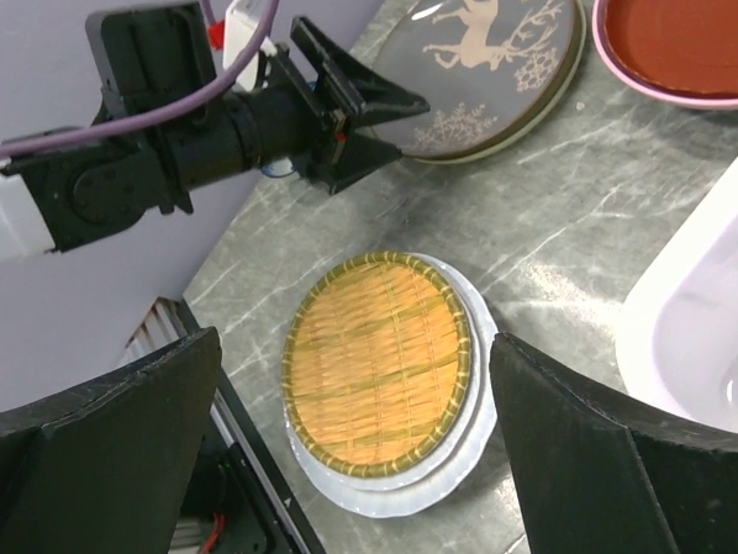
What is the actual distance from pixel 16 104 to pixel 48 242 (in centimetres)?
29.5

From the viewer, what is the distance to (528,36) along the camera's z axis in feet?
1.421

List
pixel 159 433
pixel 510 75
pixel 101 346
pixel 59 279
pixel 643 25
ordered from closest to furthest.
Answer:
pixel 159 433 < pixel 643 25 < pixel 510 75 < pixel 59 279 < pixel 101 346

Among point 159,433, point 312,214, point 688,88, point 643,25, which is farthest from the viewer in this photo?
point 312,214

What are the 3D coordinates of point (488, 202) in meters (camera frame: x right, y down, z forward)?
(0.105, -0.065, 0.428)

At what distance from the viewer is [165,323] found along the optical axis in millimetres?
669

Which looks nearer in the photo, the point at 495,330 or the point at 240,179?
the point at 495,330

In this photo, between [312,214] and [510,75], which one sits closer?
[510,75]

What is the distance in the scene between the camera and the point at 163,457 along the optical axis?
0.360 feet

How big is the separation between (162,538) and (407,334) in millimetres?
286

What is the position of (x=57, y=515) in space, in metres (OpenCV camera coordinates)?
(-0.048, 0.037, 0.073)

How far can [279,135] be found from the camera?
36.4 centimetres

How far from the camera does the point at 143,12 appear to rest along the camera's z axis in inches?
11.18

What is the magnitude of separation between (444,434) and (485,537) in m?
0.083

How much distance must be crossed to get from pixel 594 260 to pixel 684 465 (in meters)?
0.331

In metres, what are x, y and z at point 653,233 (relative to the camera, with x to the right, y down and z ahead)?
(0.201, -0.030, 0.340)

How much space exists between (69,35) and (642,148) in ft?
1.760

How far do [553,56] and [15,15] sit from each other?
490mm

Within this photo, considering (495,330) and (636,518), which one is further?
(495,330)

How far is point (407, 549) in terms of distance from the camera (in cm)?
37.3

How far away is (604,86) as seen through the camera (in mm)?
397

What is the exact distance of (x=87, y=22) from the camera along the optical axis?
289 mm

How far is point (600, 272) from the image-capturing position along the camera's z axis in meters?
0.353
